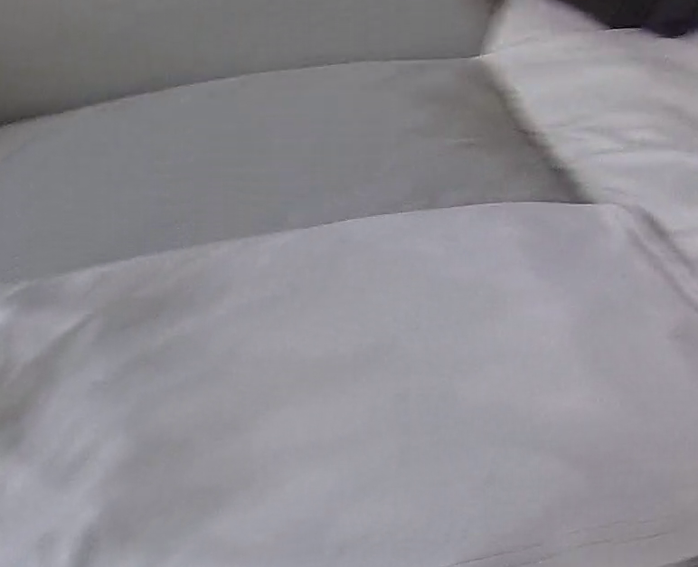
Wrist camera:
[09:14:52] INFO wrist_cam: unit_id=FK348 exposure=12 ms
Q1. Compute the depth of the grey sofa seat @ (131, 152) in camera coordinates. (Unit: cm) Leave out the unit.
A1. 54.3

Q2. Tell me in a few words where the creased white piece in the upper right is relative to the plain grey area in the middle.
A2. to the right of it

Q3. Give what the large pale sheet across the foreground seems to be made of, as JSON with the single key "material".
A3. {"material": "fabric"}

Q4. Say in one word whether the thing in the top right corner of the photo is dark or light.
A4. Dark

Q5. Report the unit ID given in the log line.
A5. FK348

